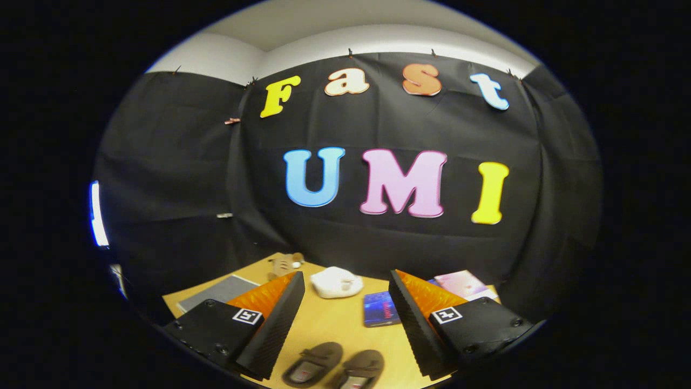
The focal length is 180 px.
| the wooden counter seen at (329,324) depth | 16.6 inches |
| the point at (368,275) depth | 32.3 inches |
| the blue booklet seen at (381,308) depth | 17.8 inches |
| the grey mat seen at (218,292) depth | 13.0 inches |
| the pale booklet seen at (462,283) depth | 18.6 inches |
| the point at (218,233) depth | 35.0 inches |
